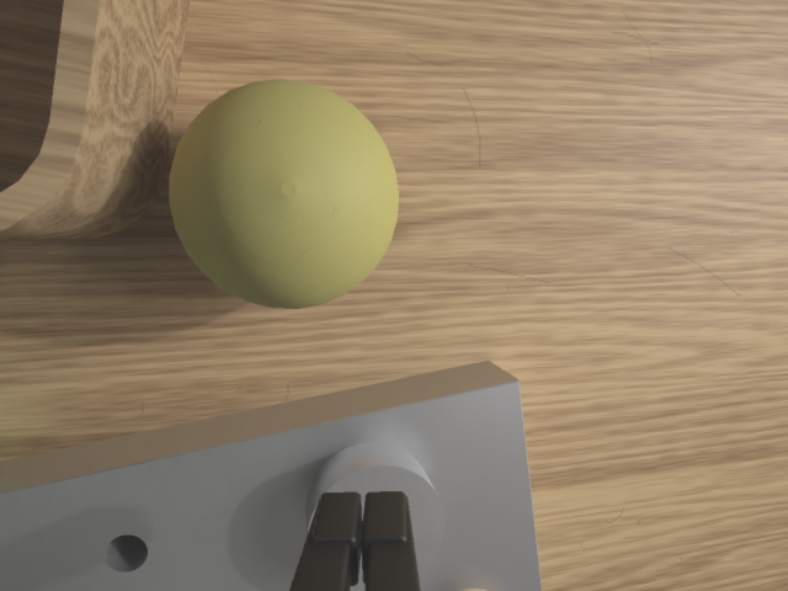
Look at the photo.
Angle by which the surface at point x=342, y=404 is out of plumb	0 degrees
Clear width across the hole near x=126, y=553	0.5 inches
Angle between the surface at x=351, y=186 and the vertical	64 degrees
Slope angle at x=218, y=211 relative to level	35 degrees
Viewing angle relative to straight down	14 degrees
